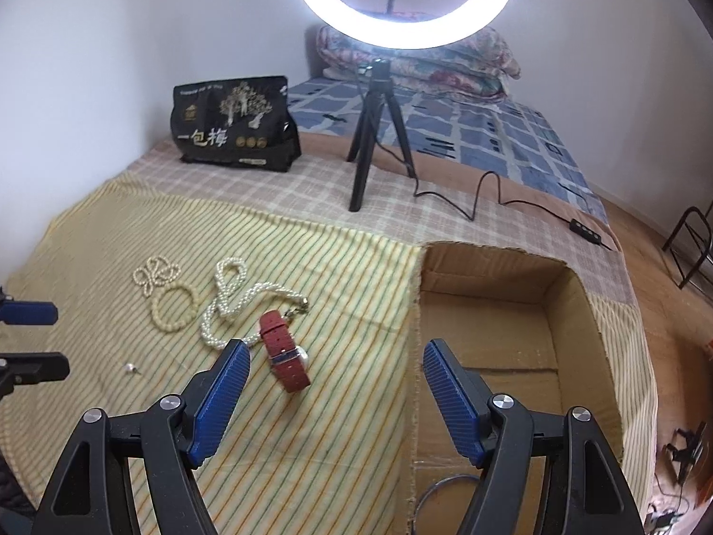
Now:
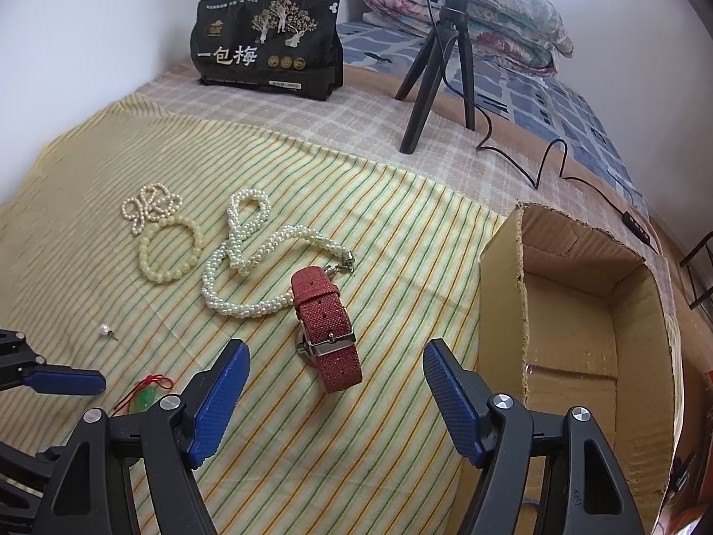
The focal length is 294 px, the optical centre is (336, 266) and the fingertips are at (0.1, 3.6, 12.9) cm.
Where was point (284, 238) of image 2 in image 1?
[256, 293]
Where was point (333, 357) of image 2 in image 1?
[286, 365]
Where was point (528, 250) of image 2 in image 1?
[447, 277]
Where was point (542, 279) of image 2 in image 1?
[470, 298]
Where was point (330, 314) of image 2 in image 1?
[282, 338]
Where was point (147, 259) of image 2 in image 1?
[158, 314]
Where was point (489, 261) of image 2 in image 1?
[411, 291]
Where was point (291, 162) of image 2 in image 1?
[260, 232]
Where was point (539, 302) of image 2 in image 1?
[468, 316]
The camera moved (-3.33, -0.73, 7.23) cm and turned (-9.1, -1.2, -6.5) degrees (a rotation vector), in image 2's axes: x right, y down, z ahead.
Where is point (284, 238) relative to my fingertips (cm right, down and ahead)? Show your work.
Same point in image 1: (256, 293)
Lens distortion: too large to triangulate
Estimated depth ≈ 18.4 cm
Right of the camera = (x − centre x) × depth / focal length = (284 − 336) × 18.4 / 294 = -3.3 cm
Down from the camera = (y − centre y) × depth / focal length = (238 − 266) × 18.4 / 294 = -1.8 cm
Offset = (right, down, depth) − fingertips = (-3.3, -1.8, 18.4) − (0.1, 3.6, 12.9) = (-3.4, -5.4, 5.5) cm
Between the fingers? no
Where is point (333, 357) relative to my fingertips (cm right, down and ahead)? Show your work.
Same point in image 1: (286, 365)
Lens distortion: too large to triangulate
Estimated depth ≈ 12.0 cm
Right of the camera = (x − centre x) × depth / focal length = (333 − 336) × 12.0 / 294 = -0.1 cm
Down from the camera = (y − centre y) × depth / focal length = (357 − 266) × 12.0 / 294 = 3.7 cm
Offset = (right, down, depth) − fingertips = (-0.1, 3.7, 12.0) − (0.1, 3.6, 12.9) = (-0.2, 0.1, -0.9) cm
Between the fingers? yes
